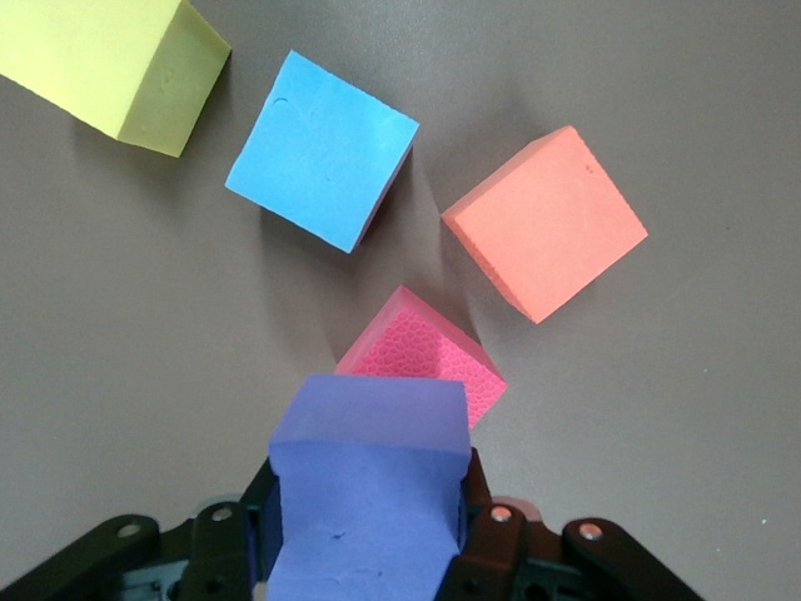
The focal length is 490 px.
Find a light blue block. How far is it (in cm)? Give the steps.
Location: (327, 147)
Edges: (286, 218), (356, 88)
Apparent span = sqrt((356 - 286)^2 + (218 - 88)^2) = 148 px
True span: about 6.0 cm
Depth = focal length * true span / apparent span = 490 * 6.0 / 148 = 19.9 cm
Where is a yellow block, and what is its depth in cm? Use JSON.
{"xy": [132, 65], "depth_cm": 18.9}
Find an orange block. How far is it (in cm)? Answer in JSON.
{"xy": [546, 222], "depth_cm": 20.5}
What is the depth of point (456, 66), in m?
0.25
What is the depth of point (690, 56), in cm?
25.2
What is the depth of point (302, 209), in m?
0.20
